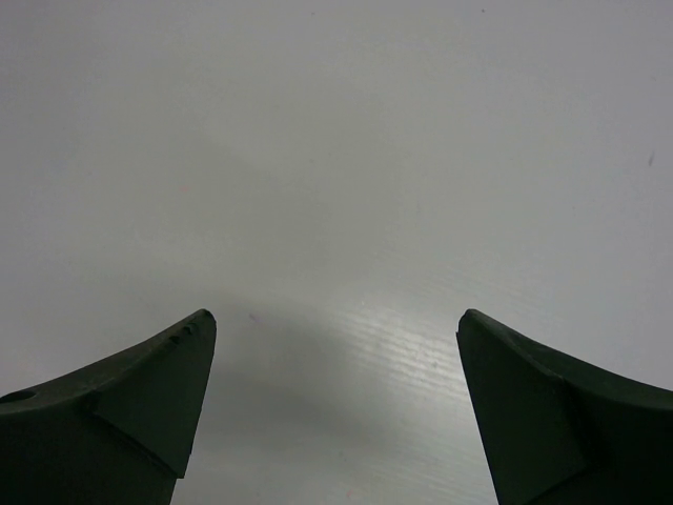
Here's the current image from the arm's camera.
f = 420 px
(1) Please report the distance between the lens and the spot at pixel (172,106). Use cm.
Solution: 31.9 centimetres
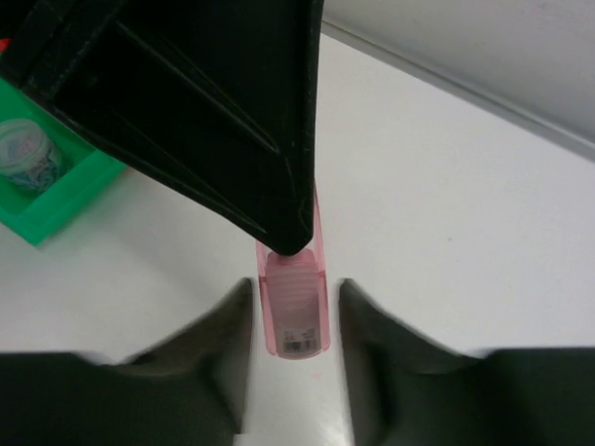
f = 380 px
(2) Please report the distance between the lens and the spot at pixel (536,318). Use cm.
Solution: 33.2 centimetres
